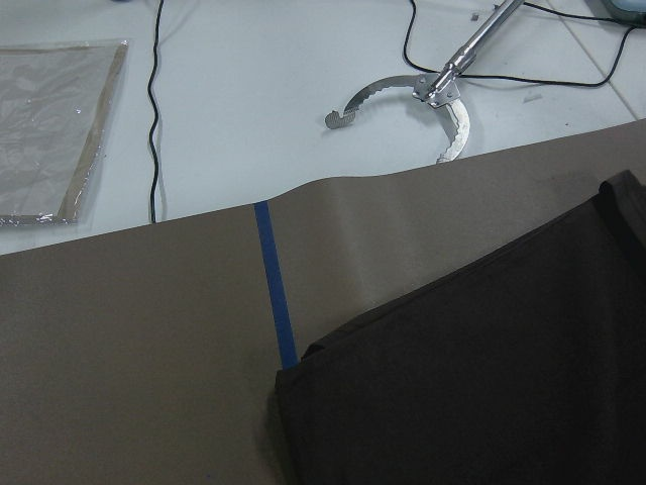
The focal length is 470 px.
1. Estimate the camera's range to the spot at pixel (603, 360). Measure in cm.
About 28.1 cm.
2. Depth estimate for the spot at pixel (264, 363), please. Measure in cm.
About 29.2 cm.
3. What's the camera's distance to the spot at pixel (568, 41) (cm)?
About 57.3 cm.
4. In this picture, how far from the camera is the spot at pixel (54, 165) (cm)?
About 50.8 cm.
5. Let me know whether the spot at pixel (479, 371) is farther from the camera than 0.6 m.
No.
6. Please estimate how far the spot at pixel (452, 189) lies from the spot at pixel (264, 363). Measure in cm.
About 18.3 cm.
